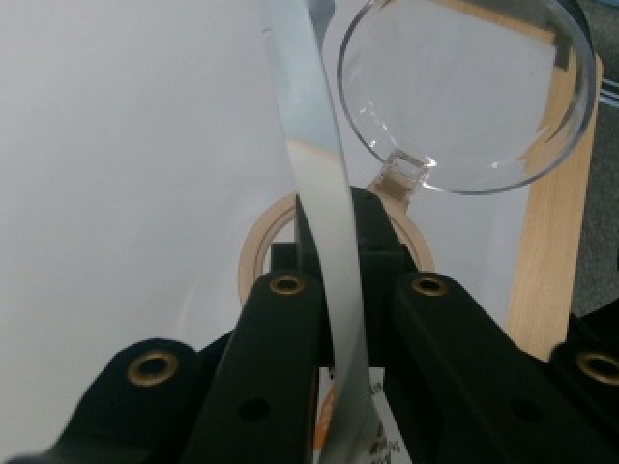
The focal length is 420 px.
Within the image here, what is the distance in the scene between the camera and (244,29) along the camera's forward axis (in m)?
0.324

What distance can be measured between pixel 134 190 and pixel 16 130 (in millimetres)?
93

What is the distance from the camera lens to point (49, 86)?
292 millimetres

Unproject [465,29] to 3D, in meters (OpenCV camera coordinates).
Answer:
(0.046, -0.060, 0.125)

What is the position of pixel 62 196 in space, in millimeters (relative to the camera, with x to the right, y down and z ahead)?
(-157, -23, 265)

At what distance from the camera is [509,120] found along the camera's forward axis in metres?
0.141

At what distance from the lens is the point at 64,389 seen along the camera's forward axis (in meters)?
0.228

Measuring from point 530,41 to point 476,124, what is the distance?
1.33 inches

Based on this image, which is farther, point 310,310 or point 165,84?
point 165,84

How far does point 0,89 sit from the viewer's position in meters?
0.287

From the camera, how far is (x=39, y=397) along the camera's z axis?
0.737 feet

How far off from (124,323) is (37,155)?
13.0 centimetres

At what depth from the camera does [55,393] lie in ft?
0.742

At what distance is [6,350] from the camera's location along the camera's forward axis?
0.231 meters

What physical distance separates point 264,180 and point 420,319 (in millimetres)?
223

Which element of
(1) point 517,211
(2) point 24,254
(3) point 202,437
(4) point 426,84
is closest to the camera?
(3) point 202,437

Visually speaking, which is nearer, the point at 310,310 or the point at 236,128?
the point at 310,310
